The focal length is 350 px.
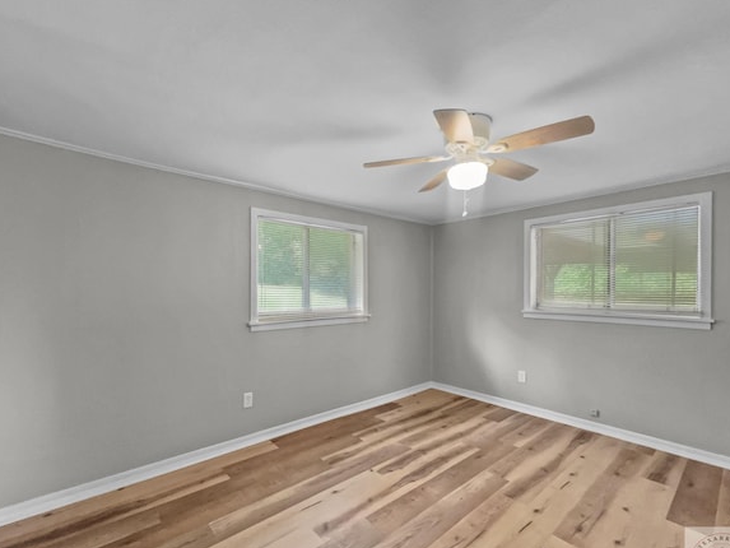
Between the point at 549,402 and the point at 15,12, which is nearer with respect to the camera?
the point at 15,12

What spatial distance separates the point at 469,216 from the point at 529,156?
1.85 metres

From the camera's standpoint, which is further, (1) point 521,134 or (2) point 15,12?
(1) point 521,134

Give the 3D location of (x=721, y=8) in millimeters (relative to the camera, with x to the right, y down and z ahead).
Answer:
(1147, -854, 1205)

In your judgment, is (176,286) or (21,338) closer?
(21,338)

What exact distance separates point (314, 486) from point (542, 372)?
2.66m

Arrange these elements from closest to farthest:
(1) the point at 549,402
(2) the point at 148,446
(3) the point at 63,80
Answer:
(3) the point at 63,80, (2) the point at 148,446, (1) the point at 549,402

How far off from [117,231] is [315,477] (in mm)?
2232

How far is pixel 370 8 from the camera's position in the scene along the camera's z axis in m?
1.17

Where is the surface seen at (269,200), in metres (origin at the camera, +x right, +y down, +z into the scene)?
(-0.89, -0.67, 3.18)

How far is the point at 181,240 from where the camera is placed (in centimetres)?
264

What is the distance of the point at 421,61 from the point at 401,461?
104 inches

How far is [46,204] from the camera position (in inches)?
82.0

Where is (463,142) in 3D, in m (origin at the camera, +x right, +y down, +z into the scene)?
(0.48, -0.65, 1.77)

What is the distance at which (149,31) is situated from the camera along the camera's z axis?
1.25m

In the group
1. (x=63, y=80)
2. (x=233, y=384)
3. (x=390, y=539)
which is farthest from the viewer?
(x=233, y=384)

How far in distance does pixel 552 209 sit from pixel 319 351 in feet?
9.30

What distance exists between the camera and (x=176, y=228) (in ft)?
8.60

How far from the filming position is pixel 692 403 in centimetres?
290

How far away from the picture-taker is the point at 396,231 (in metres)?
4.35

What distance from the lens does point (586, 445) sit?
9.95 ft

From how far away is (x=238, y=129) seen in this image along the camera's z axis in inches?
79.3

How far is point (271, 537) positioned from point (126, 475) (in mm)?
1233
